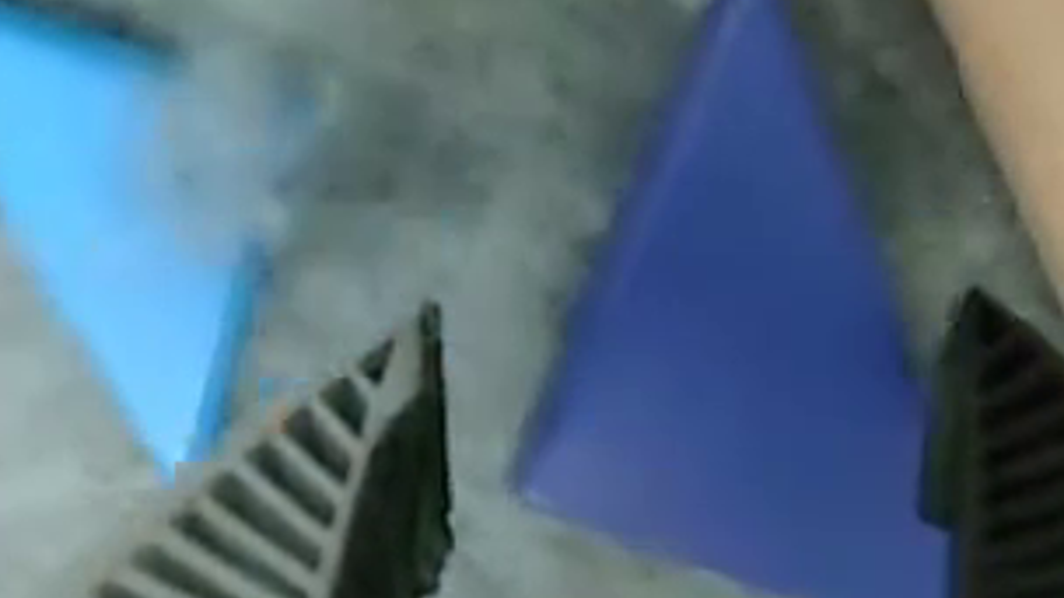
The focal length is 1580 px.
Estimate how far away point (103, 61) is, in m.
0.121
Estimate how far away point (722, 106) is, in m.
0.120
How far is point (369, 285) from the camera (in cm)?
13.3
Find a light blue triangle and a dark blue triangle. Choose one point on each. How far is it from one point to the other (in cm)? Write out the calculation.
Light blue triangle: pixel (82, 208), depth ≈ 12.3 cm
Dark blue triangle: pixel (750, 330), depth ≈ 12.4 cm
Offset in the image plane ≈ 5.3 cm
Depth offset = 12.4 - 12.3 = 0.1 cm
Straight-line distance = √(offset in the image plane² + depth offset²) = √(5.3² + 0.1²) = 5.3 cm
